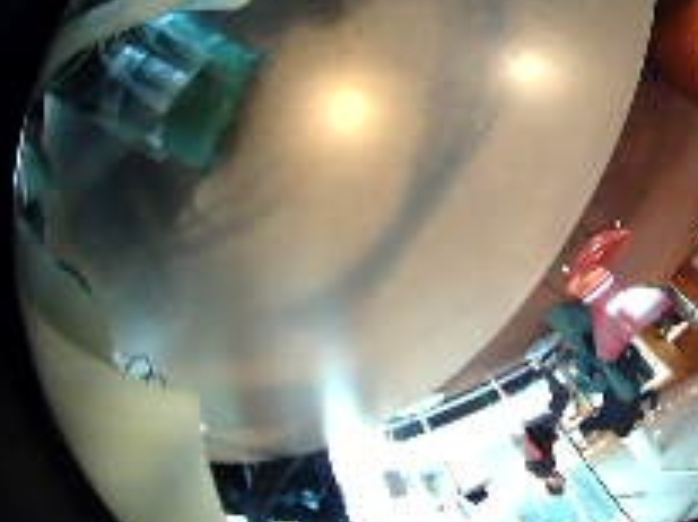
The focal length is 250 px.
1. So how far away from us is the surface at (682, 330) in this picture? [centimeters] A rough figure will do.
It's 235 centimetres away.
2. Camera-to-surface at (662, 106) range? [centimeters] A rough figure will do.
Roughly 50 centimetres from the viewpoint.
3. If you measured from the camera, would the surface at (452, 184) or the surface at (611, 333) be closer?
The surface at (452, 184), it seems.
4. closer to camera: the surface at (371, 130) or the surface at (669, 266)?
The surface at (371, 130) is the nearer one.
5. Estimate the camera's range to the surface at (428, 191). [centimeters] A rough figure will do.
Depth: 9 centimetres.
6. What distance separates the surface at (611, 333) from the surface at (371, 130)? [centimeters] A rough figure will do.
About 135 centimetres, straight-line.
